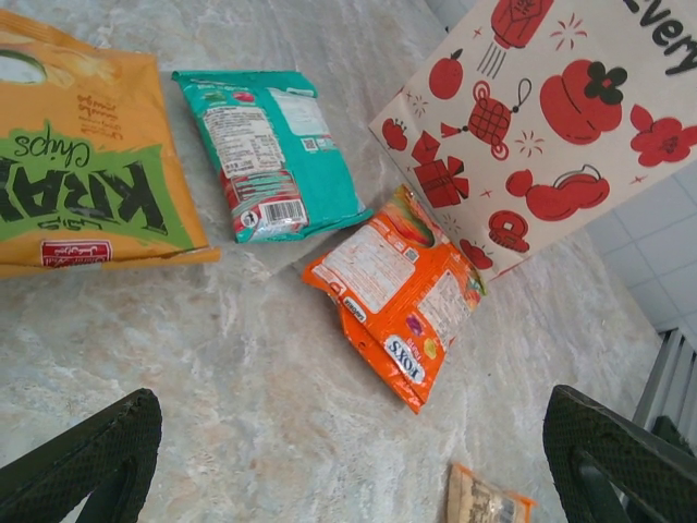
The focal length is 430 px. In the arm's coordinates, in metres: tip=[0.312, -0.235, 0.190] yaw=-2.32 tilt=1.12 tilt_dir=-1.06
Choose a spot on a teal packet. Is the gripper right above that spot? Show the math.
Teal packet: pixel (279, 163)
Where the gripper would land: (170, 476)
Gap right in the picture ≈ 0.027 m
Gap up in the picture ≈ 0.211 m
Picture right, in the arm's axes = (cos(yaw), sin(yaw)) = (cos(-2.32), sin(-2.32)) = (-0.681, -0.732)
Picture up, in the arm's axes = (-sin(yaw), cos(yaw)) = (0.732, -0.681)
Move = gap right × picture right + gap up × picture up = 0.027 × (-0.681, -0.732) + 0.211 × (0.732, -0.681) = (0.136, -0.163) m
New position = tip + move = (0.312, -0.235) + (0.136, -0.163) = (0.448, -0.398) m
Length of the move = √(0.136² + (-0.163)²) = 0.212 m
Lined up (within 0.02 m)? 0.212 ≥ 0.02, so no
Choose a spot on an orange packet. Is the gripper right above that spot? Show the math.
Orange packet: pixel (405, 289)
Where the gripper would land: (170, 476)
Gap right in the picture ≈ 0.146 m
Gap up in the picture ≈ 0.140 m
Picture right, in the arm's axes = (cos(yaw), sin(yaw)) = (cos(-2.32), sin(-2.32)) = (-0.681, -0.732)
Picture up, in the arm's axes = (-sin(yaw), cos(yaw)) = (0.732, -0.681)
Move = gap right × picture right + gap up × picture up = 0.146 × (-0.681, -0.732) + 0.140 × (0.732, -0.681) = (0.003, -0.202) m
New position = tip + move = (0.312, -0.235) + (0.003, -0.202) = (0.315, -0.437) m
Length of the move = √(0.003² + (-0.202)²) = 0.202 m
Lined up (within 0.02 m)? 0.202 ≥ 0.02, so no
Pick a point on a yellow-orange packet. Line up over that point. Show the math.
Yellow-orange packet: pixel (95, 191)
Where the gripper would land: (170, 476)
Gap right in the picture ≈ -0.079 m
Gap up in the picture ≈ 0.145 m
Picture right, in the arm's axes = (cos(yaw), sin(yaw)) = (cos(-2.32), sin(-2.32)) = (-0.681, -0.732)
Picture up, in the arm's axes = (-sin(yaw), cos(yaw)) = (0.732, -0.681)
Move = gap right × picture right + gap up × picture up = -0.079 × (-0.681, -0.732) + 0.145 × (0.732, -0.681) = (0.160, -0.041) m
New position = tip + move = (0.312, -0.235) + (0.160, -0.041) = (0.472, -0.276) m
Length of the move = √(0.160² + (-0.041)²) = 0.165 m
Lined up before moving (within 0.02 m)? 0.165 ≥ 0.02, so no
